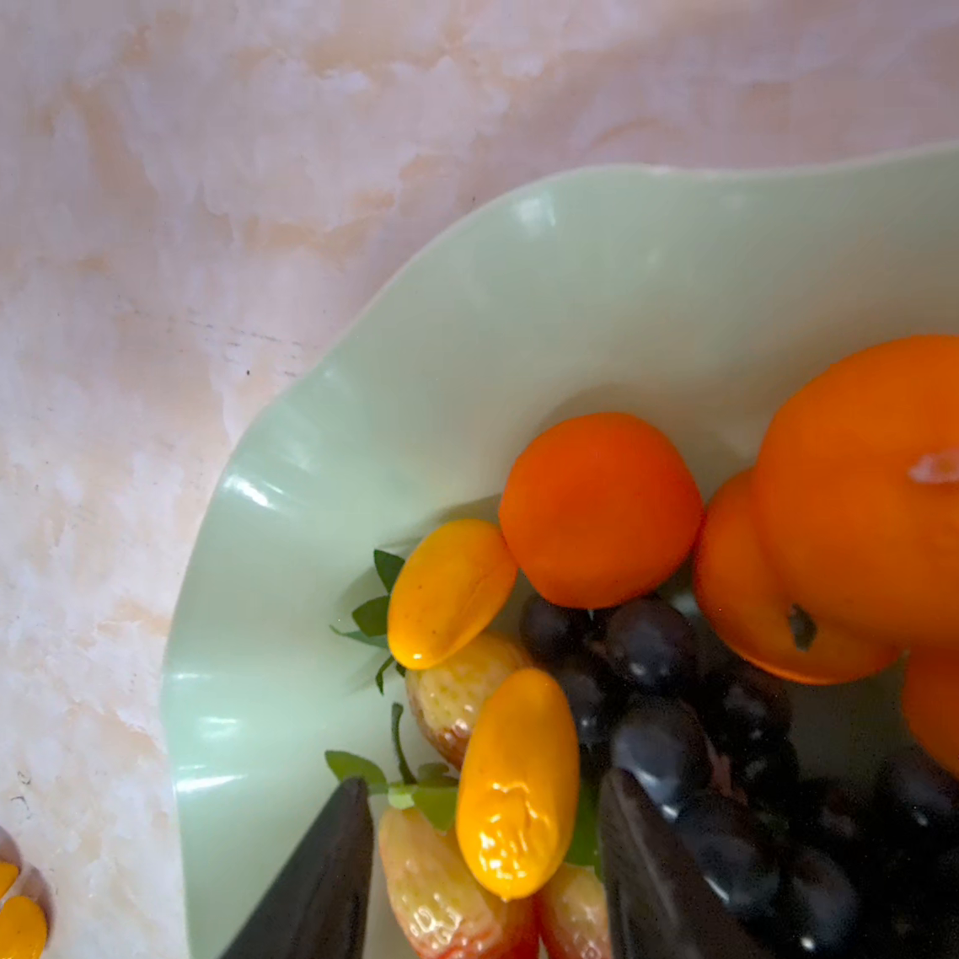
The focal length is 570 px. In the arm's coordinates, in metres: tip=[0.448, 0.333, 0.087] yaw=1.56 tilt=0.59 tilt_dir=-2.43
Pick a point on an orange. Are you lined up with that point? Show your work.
Orange: pixel (599, 500)
Going straight down, the gripper lands at: (504, 769)
Offset right in the image ≈ 0.015 m
Offset up in the image ≈ 0.046 m
Image right, in the arm's axes = (cos(yaw), sin(yaw)) = (cos(1.56), sin(1.56)) = (0.011, 1.000)
Image up, in the arm's axes = (-sin(yaw), cos(yaw)) = (-1.000, 0.011)
Move = offset right × image right + offset up × image up = 0.015 × (0.011, 1.000) + 0.046 × (-1.000, 0.011) = (-0.046, 0.016) m
Goal = tip + move = (0.448, 0.333) + (-0.046, 0.016) = (0.402, 0.349) m
Length of the move = √((-0.046)² + 0.016²) = 0.049 m
Lined up (within 0.02 m)? 0.049 ≥ 0.02, so no
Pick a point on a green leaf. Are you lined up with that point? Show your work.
Green leaf: pixel (385, 563)
Going straight down, the gripper lands at: (504, 769)
Offset right in the image ≈ -0.039 m
Offset up in the image ≈ 0.030 m
Image right, in the arm's axes = (cos(yaw), sin(yaw)) = (cos(1.56), sin(1.56)) = (0.011, 1.000)
Image up, in the arm's axes = (-sin(yaw), cos(yaw)) = (-1.000, 0.011)
Move = offset right × image right + offset up × image up = -0.039 × (0.011, 1.000) + 0.030 × (-1.000, 0.011) = (-0.030, -0.039) m
Goal = tip + move = (0.448, 0.333) + (-0.030, -0.039) = (0.418, 0.294) m
Length of the move = √((-0.030)² + (-0.039)²) = 0.049 m
Lined up (within 0.02 m)? 0.049 ≥ 0.02, so no
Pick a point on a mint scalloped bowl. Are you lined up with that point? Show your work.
Mint scalloped bowl: pixel (661, 292)
Going straight down, the gripper lands at: (504, 769)
Offset right in the image ≈ 0.027 m
Offset up in the image ≈ 0.079 m
Image right, in the arm's axes = (cos(yaw), sin(yaw)) = (cos(1.56), sin(1.56)) = (0.011, 1.000)
Image up, in the arm's axes = (-sin(yaw), cos(yaw)) = (-1.000, 0.011)
Move = offset right × image right + offset up × image up = 0.027 × (0.011, 1.000) + 0.079 × (-1.000, 0.011) = (-0.079, 0.028) m
Goal = tip + move = (0.448, 0.333) + (-0.079, 0.028) = (0.369, 0.361) m
Length of the move = √((-0.079)² + 0.028²) = 0.084 m
Lined up (within 0.02 m)? 0.084 ≥ 0.02, so no
